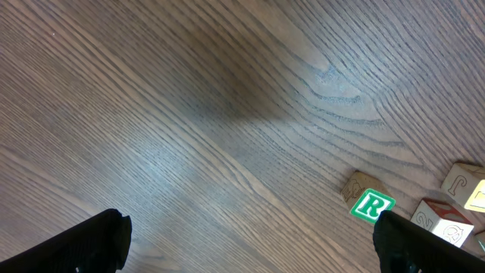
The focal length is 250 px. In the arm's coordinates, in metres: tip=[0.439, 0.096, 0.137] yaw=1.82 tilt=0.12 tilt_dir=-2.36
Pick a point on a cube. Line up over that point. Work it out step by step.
Cube: at (436, 216)
Where the gripper would land: (252, 120)
Error right in the image ≈ 0.171 m
Error up in the image ≈ -0.079 m
Image right, in the arm's axes = (cos(yaw), sin(yaw)) = (cos(1.82), sin(1.82)) = (-0.247, 0.969)
Image up, in the arm's axes = (-sin(yaw), cos(yaw)) = (-0.969, -0.247)
Move = error right × image right + error up × image up = 0.171 × (-0.247, 0.969) + (-0.079) × (-0.969, -0.247) = (0.034, 0.185) m
Goal = tip + move = (0.439, 0.096) + (0.034, 0.185) = (0.473, 0.281) m
Distance to move = √(0.034² + 0.185²) = 0.188 m
Lined up to begin with (within 0.02 m)? 0.188 ≥ 0.02, so no
